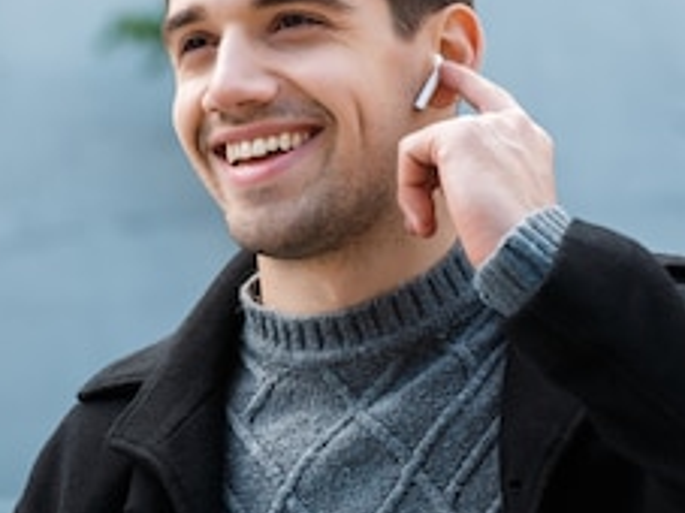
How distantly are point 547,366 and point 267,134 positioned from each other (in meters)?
0.45

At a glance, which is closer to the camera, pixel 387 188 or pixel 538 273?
pixel 538 273

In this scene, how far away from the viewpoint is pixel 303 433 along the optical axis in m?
2.32

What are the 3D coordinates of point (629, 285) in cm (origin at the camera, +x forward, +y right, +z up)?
(192, 22, -2)

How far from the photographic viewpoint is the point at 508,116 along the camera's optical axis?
2.10 meters

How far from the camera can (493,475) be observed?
2201 mm

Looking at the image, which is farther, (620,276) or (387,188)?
(387,188)

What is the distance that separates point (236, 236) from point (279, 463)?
22cm

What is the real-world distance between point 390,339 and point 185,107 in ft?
0.93

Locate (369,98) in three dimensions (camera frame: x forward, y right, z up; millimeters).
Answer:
(2303, 25, 144)

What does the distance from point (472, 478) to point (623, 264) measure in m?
0.36

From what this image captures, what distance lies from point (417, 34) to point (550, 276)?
51cm

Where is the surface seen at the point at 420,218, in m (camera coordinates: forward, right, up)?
(2.10, 0.07, 0.03)

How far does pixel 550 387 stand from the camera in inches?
85.4

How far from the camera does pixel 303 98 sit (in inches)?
89.6

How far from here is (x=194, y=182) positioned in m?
9.07

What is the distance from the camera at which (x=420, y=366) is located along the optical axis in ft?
7.59

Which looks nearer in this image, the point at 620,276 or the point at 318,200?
the point at 620,276

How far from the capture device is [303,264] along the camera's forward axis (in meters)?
2.35

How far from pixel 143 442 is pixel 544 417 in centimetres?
40

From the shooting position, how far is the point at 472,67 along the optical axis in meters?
2.47
